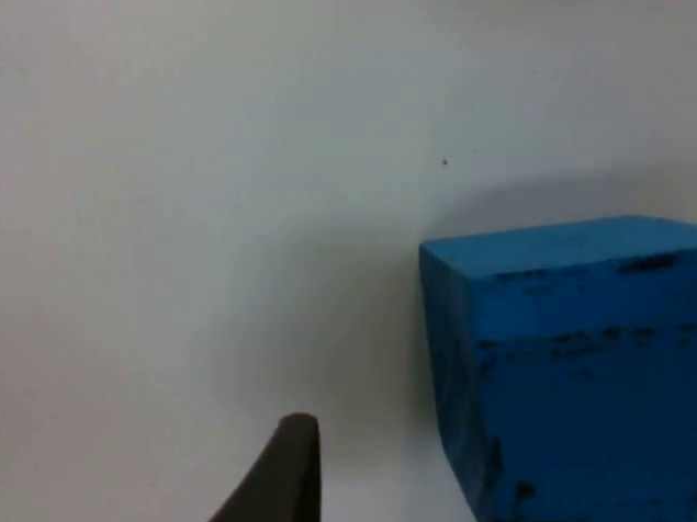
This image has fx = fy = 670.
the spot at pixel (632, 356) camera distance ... 4.1 inches
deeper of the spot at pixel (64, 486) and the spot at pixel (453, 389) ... The spot at pixel (64, 486)
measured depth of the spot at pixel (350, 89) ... 5.7 inches
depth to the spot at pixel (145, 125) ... 5.6 inches
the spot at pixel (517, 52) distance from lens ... 5.7 inches
